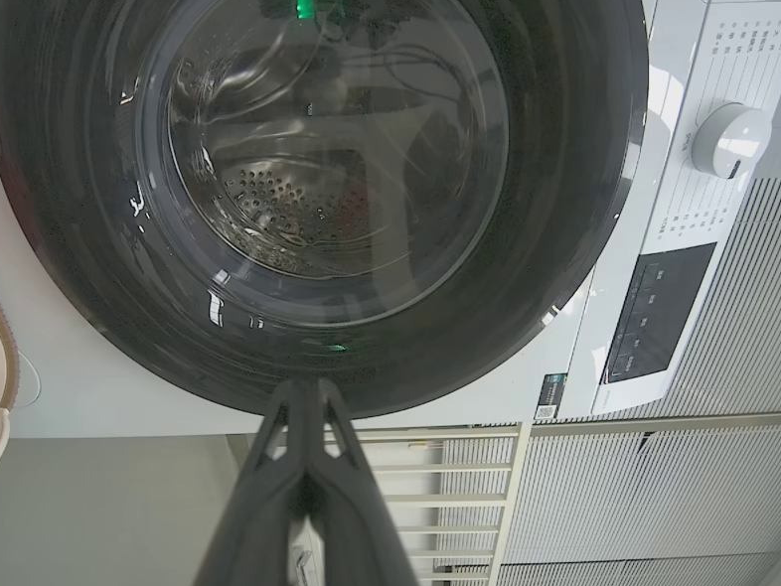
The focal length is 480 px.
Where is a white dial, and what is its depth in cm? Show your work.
Position in the image: (732, 139)
Endpoints: (720, 176), (743, 104)
Size in pixels = sqrt((743 - 720)^2 + (176 - 104)^2) = 76 px
Physical size ≈ 5.2 cm
Depth = focal length * physical size / size in pixels = 480 * 5.2 / 76 = 32.8 cm
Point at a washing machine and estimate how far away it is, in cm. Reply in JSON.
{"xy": [371, 174], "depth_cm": 43.9}
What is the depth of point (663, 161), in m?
0.391
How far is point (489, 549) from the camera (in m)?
2.216
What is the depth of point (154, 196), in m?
0.439
